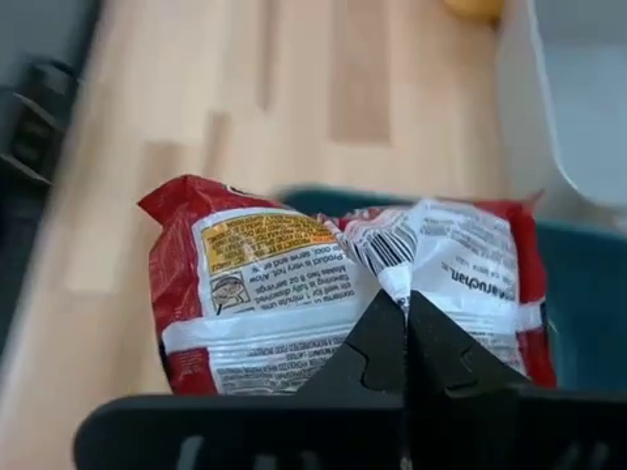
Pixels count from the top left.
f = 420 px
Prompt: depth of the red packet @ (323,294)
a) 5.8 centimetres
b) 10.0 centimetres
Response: b

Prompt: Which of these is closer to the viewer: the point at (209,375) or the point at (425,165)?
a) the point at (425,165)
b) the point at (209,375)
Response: b

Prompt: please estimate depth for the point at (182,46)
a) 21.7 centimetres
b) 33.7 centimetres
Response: b

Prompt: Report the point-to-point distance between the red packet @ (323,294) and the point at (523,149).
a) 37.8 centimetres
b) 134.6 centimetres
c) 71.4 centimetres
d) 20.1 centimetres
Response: d

